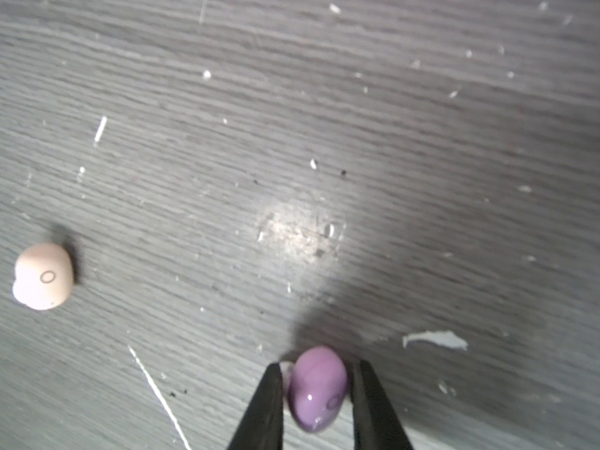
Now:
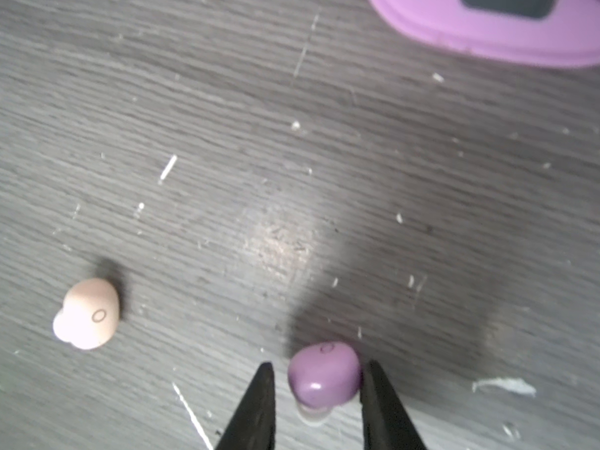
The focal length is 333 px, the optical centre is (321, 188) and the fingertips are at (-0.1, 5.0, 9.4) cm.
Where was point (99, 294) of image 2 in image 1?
[49, 256]
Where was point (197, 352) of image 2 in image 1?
[145, 314]
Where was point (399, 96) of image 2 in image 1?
[299, 33]
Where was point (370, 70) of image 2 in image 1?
[269, 8]
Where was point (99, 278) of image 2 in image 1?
[53, 243]
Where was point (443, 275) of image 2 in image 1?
[362, 222]
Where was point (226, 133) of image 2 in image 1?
[146, 89]
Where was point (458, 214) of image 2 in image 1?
[370, 155]
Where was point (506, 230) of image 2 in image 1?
[419, 169]
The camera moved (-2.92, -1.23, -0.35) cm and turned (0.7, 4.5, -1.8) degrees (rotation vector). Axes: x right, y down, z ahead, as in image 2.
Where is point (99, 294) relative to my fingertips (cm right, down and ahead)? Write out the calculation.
Match in image 1: (49, 256)
Lens distortion: small
Corrected for the turn = (49, 256) rotated by (-0.7, -4.5, 1.8) degrees = (-1, 256)
Shift in x = -1 − 99 = -100 px
Pixels from centre = -1 − 321 = -322 px
Depth = (focal length × move right − pixels from centre × move ahead) ÷ shift = (333 × (-2.92) − (-322) × (-0.35)) ÷ (-100) = (-972.36 − 112.7) ÷ (-100) = -1085.06 ÷ (-100) = 10.9 cm
Right of the camera ≈ -7.3 cm
Down from the camera ≈ 3.2 cm
From the fingertips = (right, down, depth) − fingertips = (-7.3, 3.2, 10.9) − (-0.1, 5.0, 9.4) = (-7.2, -1.8, 1.5) cm
Between the fingers? no
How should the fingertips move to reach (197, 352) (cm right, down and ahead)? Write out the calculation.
Match in image 1: (145, 314)
Lens distortion: small
Corrected for the turn = (145, 314) rotated by (-0.7, -4.5, 1.8) degrees = (105, 318)
Shift in x = 105 − 197 = -92 px
Pixels from centre = 105 − 321 = -216 px
Depth = (focal length × move right − pixels from centre × move ahead) ÷ shift = (333 × (-2.92) − (-216) × (-0.35)) ÷ (-92) = (-972.36 − 75.6) ÷ (-92) = -1047.96 ÷ (-92) = 11.4 cm
Right of the camera ≈ -4.2 cm
Down from the camera ≈ 5.2 cm
From the fingertips = (right, down, depth) − fingertips = (-4.2, 5.2, 11.4) − (-0.1, 5.0, 9.4) = (-4.1, 0.2, 2.0) cm
Between the fingers? no
